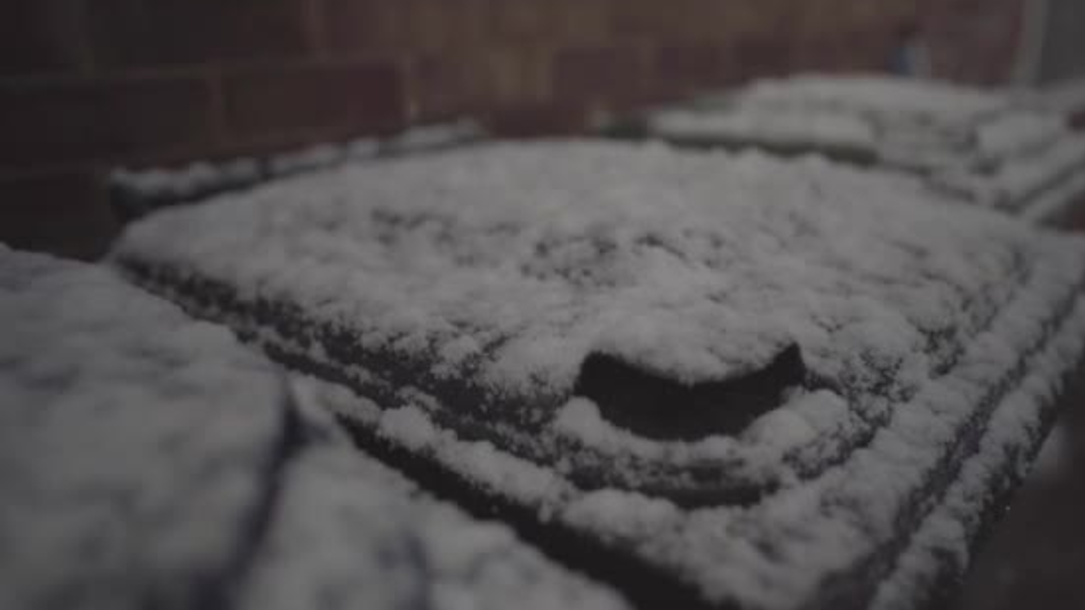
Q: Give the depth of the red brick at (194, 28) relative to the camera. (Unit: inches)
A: 36.4 inches.
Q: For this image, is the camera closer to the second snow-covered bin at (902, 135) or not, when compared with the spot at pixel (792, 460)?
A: No.
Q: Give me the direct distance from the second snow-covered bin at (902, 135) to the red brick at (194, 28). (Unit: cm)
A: 75.5 centimetres.
